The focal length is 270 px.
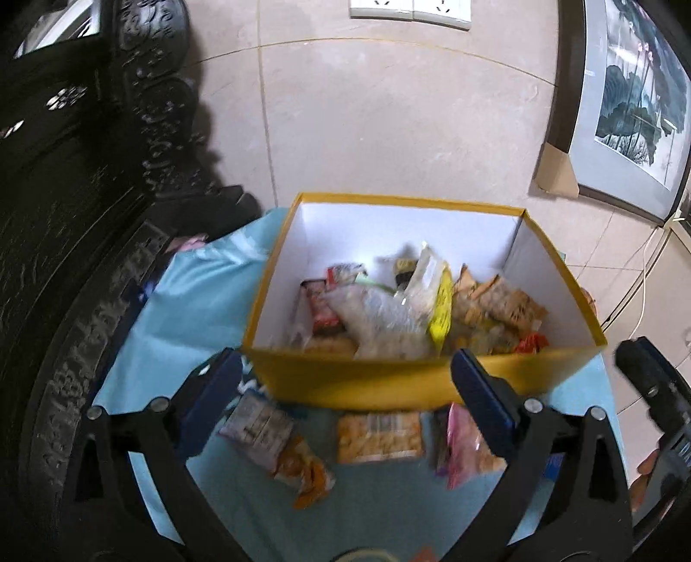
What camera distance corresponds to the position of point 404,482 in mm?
186

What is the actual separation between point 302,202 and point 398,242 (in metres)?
0.142

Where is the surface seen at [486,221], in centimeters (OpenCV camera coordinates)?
(19.4, -7.4, 32.2)

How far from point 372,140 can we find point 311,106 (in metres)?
0.105

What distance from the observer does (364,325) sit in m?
0.233

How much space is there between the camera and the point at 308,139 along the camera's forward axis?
363mm

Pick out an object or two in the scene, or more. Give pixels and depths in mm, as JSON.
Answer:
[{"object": "light blue cloth", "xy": [190, 298], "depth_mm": 343}, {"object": "grey-and-white packet", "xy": [259, 432], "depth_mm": 208}, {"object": "orange packet", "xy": [307, 476], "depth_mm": 172}, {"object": "yellow box", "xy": [402, 381], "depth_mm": 173}]

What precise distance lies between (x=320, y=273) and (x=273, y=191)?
0.175 m

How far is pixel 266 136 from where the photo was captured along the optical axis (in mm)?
359

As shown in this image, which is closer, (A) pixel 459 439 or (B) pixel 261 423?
(A) pixel 459 439

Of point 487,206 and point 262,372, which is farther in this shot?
point 487,206

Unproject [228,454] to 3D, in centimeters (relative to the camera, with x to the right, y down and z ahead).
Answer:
(-11.4, 17.7, 20.1)

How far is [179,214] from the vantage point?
359 mm

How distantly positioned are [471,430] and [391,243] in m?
0.259

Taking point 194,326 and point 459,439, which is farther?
point 194,326

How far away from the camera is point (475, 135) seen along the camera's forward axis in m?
0.340

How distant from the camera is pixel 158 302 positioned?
0.328 m

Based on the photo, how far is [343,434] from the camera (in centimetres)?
20.2
